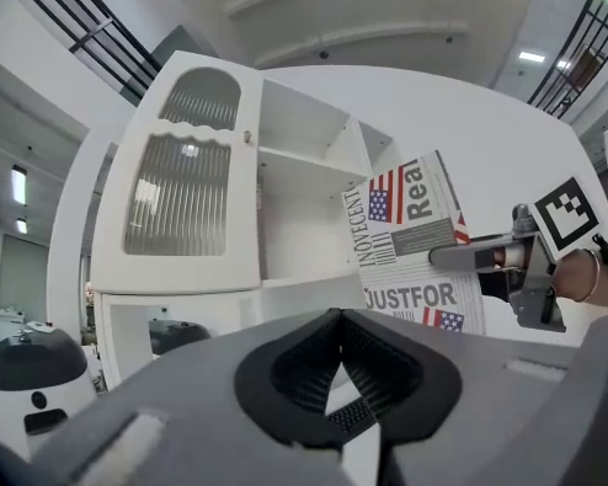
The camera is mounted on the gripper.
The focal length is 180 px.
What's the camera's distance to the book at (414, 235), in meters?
The depth is 0.226 m.
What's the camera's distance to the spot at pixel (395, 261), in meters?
The depth is 0.251 m.
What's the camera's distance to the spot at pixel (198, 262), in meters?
The depth is 0.313 m.
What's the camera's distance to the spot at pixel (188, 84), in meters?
The depth is 0.359 m.
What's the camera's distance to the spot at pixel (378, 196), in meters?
The depth is 0.265 m.
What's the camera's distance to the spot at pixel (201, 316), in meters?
The depth is 1.285 m.
